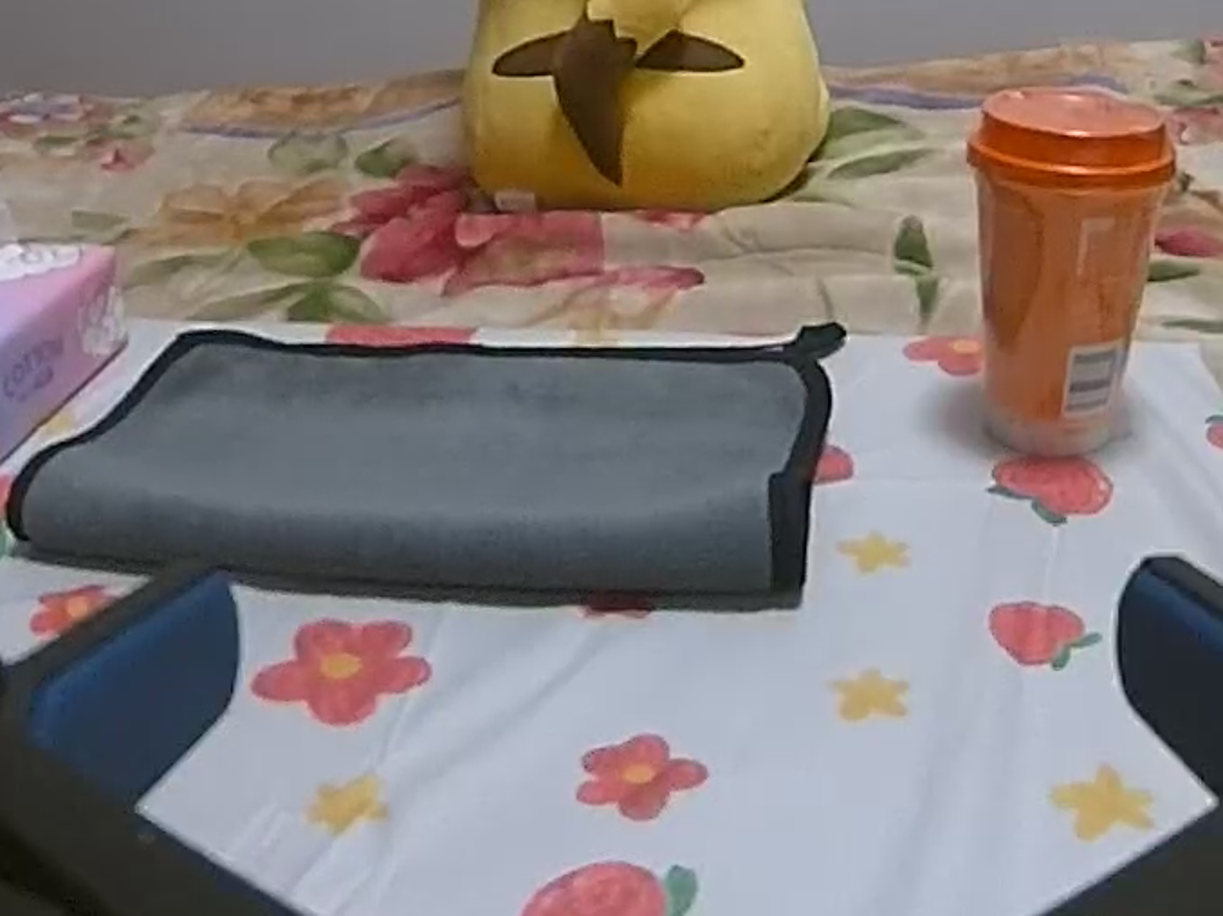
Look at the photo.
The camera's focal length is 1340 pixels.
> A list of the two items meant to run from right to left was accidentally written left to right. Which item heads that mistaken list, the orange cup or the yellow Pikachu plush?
The yellow Pikachu plush
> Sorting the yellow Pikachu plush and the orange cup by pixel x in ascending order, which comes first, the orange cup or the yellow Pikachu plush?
The yellow Pikachu plush
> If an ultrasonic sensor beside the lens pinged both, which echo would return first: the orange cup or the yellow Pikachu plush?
The orange cup
